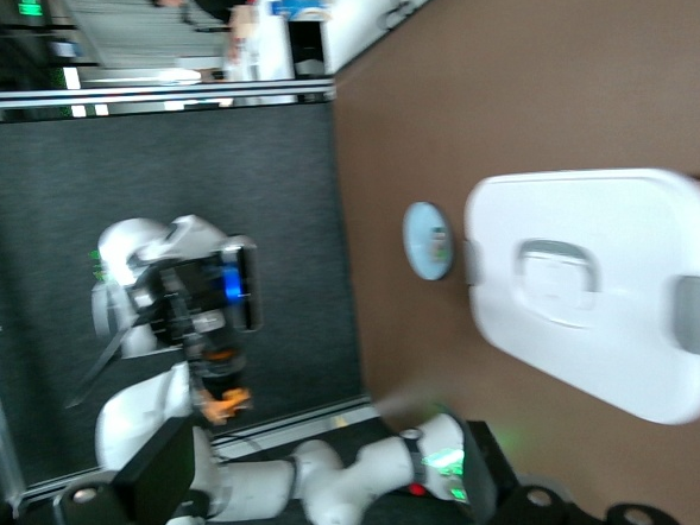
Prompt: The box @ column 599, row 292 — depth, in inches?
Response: The depth is 17.9 in.

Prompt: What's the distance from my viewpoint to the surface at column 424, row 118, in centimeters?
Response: Roughly 102.0 cm from the viewpoint.

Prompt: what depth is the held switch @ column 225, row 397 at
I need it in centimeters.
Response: The camera is 46.9 cm from the held switch @ column 225, row 397.

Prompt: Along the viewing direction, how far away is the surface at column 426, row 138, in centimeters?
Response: The surface at column 426, row 138 sits about 103.5 cm away.

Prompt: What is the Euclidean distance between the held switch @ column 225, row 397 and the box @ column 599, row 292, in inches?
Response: The distance is about 15.5 in.

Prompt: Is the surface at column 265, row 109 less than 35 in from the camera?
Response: nope

